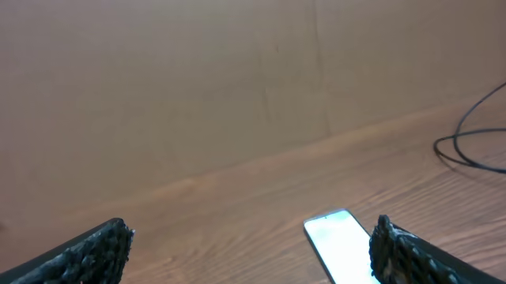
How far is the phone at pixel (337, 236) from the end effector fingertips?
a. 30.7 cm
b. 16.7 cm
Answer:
a.
